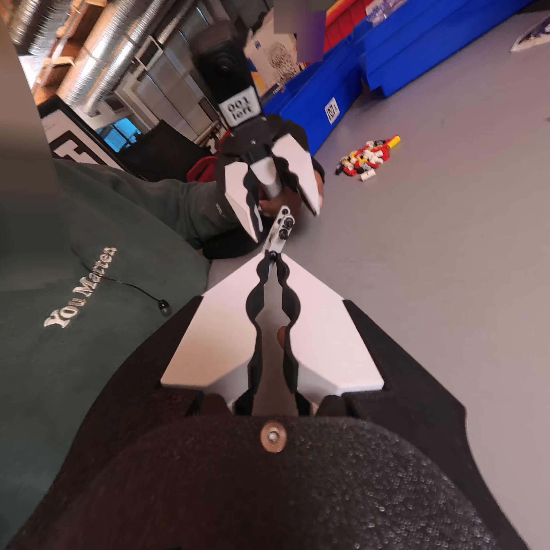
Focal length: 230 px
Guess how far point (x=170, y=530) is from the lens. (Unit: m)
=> 0.038 m.
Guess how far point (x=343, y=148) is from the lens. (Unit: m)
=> 0.401 m.
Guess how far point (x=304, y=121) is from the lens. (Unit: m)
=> 0.421 m.
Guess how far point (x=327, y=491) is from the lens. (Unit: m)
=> 0.042 m.
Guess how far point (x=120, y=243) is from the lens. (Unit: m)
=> 0.312 m.
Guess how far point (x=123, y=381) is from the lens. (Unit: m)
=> 0.064 m.
